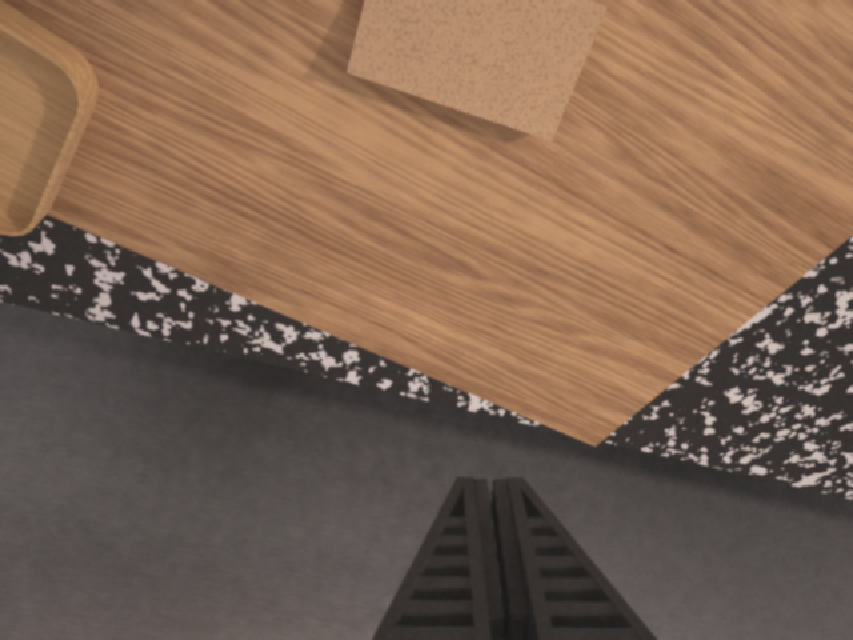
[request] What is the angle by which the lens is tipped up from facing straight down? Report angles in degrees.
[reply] 41 degrees
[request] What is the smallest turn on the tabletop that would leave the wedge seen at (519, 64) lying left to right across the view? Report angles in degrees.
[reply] 18 degrees
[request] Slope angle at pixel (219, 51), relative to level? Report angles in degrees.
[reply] 0 degrees
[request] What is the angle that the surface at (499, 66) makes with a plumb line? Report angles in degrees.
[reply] 77 degrees
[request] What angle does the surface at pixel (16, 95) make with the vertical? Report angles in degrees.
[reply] 90 degrees
